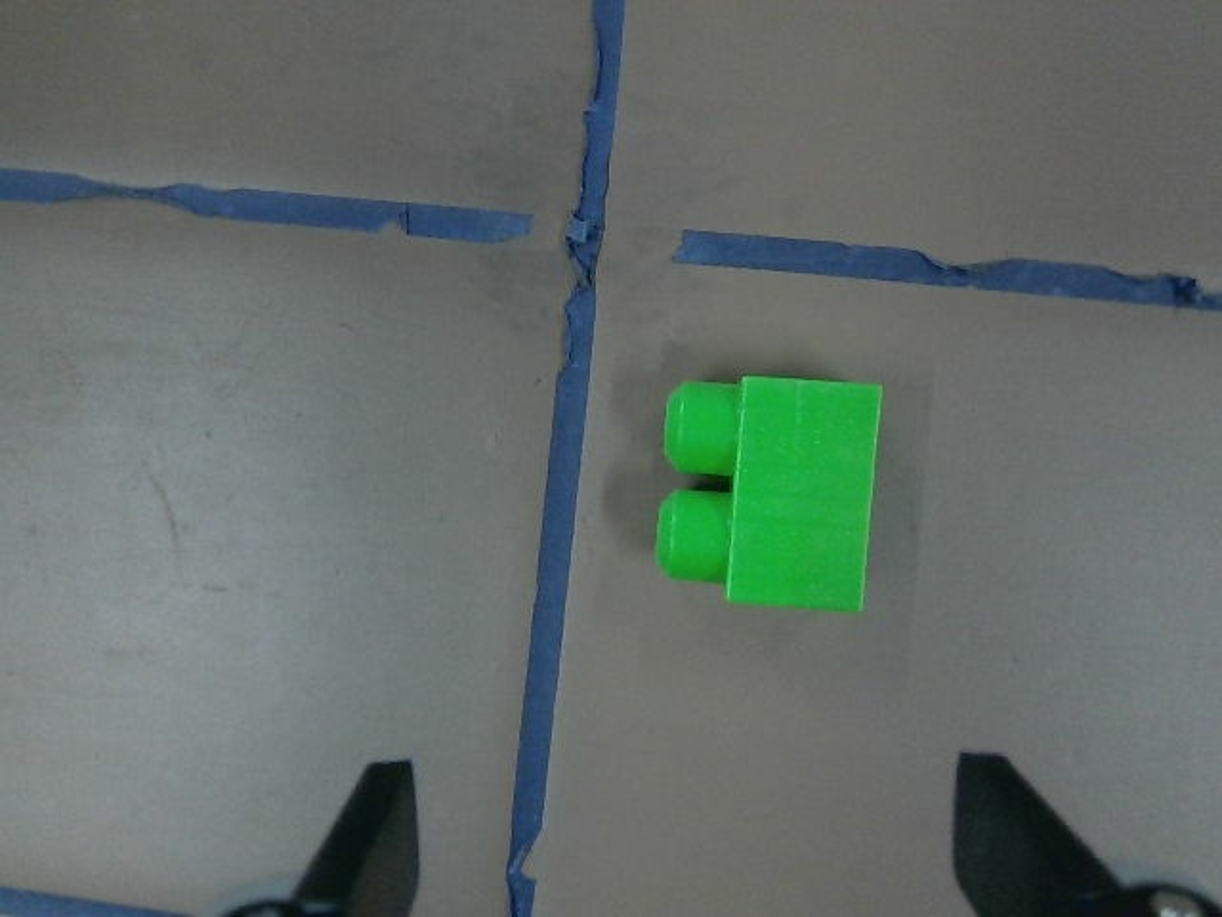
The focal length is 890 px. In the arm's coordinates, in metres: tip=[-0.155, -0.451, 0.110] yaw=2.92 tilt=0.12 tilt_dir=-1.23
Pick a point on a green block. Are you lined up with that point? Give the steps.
Green block: at (783, 539)
Going straight down, the gripper lands at: (679, 638)
Error right in the picture ≈ 0.028 m
Error up in the picture ≈ 0.034 m
Picture right, in the arm's axes = (cos(yaw), sin(yaw)) = (cos(2.92), sin(2.92)) = (-0.976, 0.220)
Picture up, in the arm's axes = (-sin(yaw), cos(yaw)) = (-0.220, -0.976)
Move = error right × picture right + error up × picture up = 0.028 × (-0.976, 0.220) + 0.034 × (-0.220, -0.976) = (-0.035, -0.027) m
Target = tip + move = (-0.155, -0.451) + (-0.035, -0.027) = (-0.190, -0.478) m
Length of the move = √((-0.035)² + (-0.027)²) = 0.044 m
Lined up (within 0.02 m)? 0.044 ≥ 0.02, so no
